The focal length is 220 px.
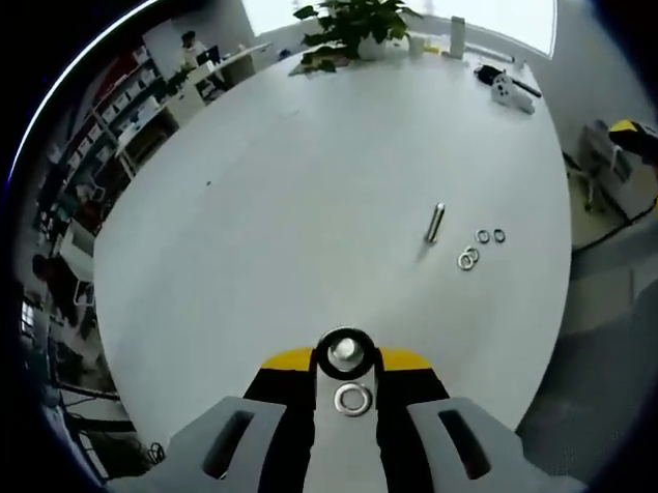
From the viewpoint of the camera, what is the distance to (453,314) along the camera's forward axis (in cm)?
18.3

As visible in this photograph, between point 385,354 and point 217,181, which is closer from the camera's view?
point 385,354

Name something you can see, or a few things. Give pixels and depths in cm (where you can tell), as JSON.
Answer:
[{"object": "white controller", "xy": [502, 90]}, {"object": "dark-rimmed washer", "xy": [321, 357]}, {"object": "loose washer", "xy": [352, 399], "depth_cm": 16.8}, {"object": "potted plant", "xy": [354, 20]}, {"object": "round white table", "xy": [308, 175], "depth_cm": 30.8}, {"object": "thick threaded stud", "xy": [345, 351], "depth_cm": 11.8}]

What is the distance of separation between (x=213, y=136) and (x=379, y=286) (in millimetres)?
559

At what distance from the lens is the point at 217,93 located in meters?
2.936

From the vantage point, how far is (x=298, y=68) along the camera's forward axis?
0.618 meters

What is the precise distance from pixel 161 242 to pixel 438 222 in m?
0.448

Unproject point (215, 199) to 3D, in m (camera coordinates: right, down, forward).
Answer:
(-0.198, -0.082, 0.338)

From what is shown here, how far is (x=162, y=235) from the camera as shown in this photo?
0.339 metres

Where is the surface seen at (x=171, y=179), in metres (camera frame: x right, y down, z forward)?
(-0.401, -0.170, 0.432)

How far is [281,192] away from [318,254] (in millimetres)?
119

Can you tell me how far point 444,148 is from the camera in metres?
0.285

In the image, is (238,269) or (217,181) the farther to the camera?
(217,181)

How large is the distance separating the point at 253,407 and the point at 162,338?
30.5 cm

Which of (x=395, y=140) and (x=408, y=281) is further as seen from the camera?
(x=395, y=140)

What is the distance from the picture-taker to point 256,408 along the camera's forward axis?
0.181 feet

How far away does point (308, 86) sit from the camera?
1.628ft

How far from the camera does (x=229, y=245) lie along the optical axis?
0.281m
